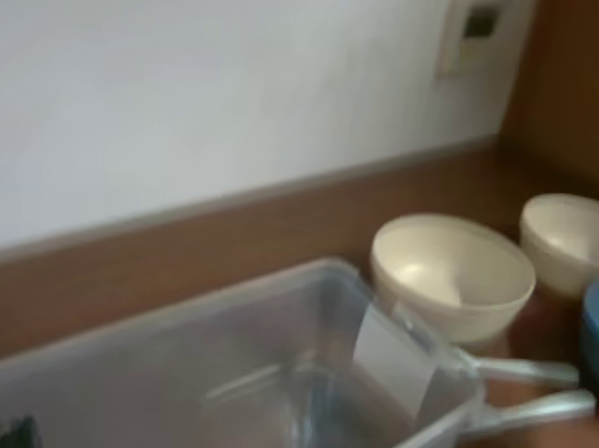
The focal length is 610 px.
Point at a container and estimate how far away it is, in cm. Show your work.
Position in the image: (454, 274)
Endpoints: (377, 234), (518, 312)
Size in pixels = sqrt((518 - 377)^2 + (312 - 234)^2) = 161 px
Real size ≈ 16.8 cm
Depth = focal length * real size / size in pixels = 610 * 16.8 / 161 = 63.7 cm
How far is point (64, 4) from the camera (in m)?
0.572
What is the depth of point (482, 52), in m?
1.019
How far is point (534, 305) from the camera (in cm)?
68.7
